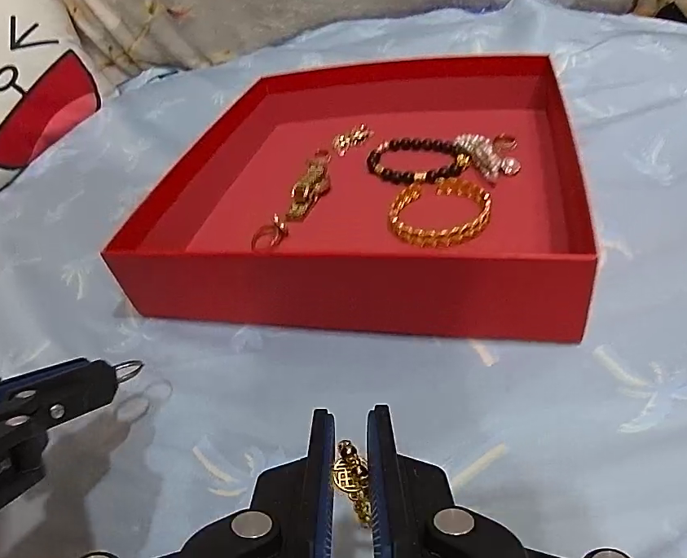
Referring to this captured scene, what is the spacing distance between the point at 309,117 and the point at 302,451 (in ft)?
1.02

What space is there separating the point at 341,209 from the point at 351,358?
0.395ft

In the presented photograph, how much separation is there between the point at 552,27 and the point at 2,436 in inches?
20.40

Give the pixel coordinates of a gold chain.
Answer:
[352,478]

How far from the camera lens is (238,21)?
0.58 meters

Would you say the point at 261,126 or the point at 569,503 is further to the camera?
the point at 261,126

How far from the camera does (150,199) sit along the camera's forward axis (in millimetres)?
286

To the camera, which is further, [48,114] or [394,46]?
[48,114]

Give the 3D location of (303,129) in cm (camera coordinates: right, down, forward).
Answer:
(-3.4, -12.8, 41.8)

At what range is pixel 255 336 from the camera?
0.820 feet

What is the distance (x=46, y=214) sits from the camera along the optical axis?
0.43 meters

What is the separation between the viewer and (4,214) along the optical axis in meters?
0.46

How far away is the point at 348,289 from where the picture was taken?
0.22 meters

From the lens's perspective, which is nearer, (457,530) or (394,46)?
(457,530)

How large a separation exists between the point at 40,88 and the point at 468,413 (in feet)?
2.03

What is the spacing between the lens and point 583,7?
466mm

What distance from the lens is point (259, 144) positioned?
0.41m

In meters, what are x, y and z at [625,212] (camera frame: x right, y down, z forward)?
(0.165, -0.041, 0.263)
